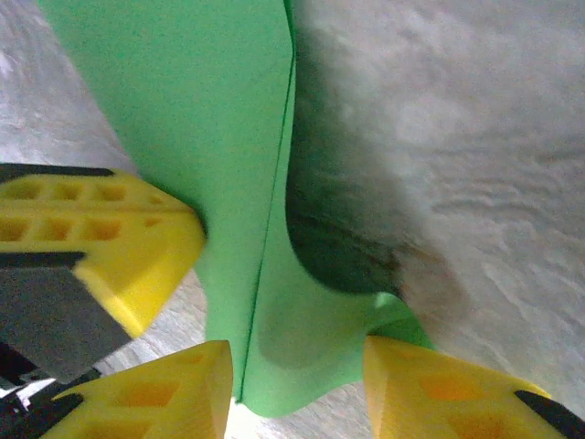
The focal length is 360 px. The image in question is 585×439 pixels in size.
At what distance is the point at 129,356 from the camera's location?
28.5 cm

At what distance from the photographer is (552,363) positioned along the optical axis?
0.213 ft

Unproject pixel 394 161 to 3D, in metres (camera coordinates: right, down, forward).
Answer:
(0.020, -0.011, 0.069)

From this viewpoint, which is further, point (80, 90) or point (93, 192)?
point (80, 90)

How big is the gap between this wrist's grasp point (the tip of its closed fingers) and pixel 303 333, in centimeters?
1.0

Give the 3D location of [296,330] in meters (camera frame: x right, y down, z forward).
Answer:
(0.001, 0.032, 0.105)

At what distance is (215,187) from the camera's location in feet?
0.355

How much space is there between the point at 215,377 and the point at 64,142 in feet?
0.547

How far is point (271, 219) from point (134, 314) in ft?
0.166

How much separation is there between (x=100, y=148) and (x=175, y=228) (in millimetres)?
77

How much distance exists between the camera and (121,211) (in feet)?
0.362

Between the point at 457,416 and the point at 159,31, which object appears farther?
the point at 159,31

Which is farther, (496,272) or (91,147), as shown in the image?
(91,147)

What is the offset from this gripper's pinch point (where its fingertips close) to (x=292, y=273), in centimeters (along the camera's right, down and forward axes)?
(-0.1, -2.1, 0.3)

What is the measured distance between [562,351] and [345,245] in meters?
0.046

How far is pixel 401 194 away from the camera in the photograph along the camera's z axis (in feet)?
0.234

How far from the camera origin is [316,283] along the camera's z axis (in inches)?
3.63

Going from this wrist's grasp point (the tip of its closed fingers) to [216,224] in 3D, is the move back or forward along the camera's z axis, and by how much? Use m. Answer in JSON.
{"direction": "forward", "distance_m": 0.022}

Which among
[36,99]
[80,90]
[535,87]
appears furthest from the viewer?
[36,99]

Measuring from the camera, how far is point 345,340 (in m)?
0.094

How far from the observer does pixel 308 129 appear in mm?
80

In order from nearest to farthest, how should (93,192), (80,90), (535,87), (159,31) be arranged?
1. (535,87)
2. (159,31)
3. (93,192)
4. (80,90)

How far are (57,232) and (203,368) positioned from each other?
64mm

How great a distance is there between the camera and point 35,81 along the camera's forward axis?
178 millimetres

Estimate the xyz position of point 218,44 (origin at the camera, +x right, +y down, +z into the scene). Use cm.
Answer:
(-1.8, -4.2, 8.5)

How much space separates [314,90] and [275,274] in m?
0.052

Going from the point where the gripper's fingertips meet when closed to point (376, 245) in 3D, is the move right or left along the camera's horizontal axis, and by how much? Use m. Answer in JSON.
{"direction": "right", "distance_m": 0.018}
